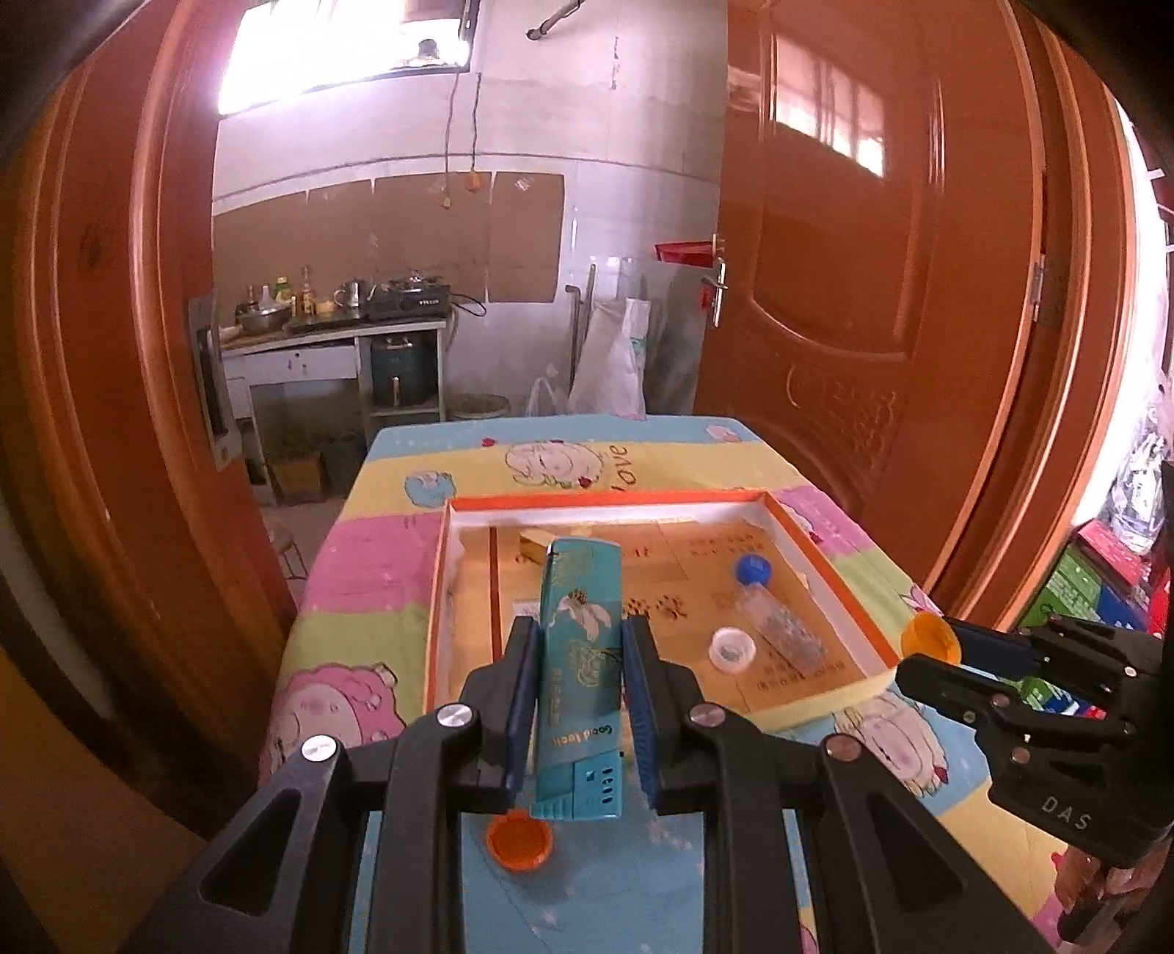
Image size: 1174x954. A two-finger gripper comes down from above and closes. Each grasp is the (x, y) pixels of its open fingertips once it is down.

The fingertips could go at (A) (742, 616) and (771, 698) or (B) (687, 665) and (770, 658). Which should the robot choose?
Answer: B

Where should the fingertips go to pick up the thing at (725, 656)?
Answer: [[696, 641], [763, 671]]

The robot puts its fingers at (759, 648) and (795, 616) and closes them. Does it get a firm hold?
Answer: Yes

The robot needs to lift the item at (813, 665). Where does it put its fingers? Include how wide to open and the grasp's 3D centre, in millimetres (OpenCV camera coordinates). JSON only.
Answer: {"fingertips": [[751, 649], [809, 619]], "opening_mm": 63, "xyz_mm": [141, 86, 289]}

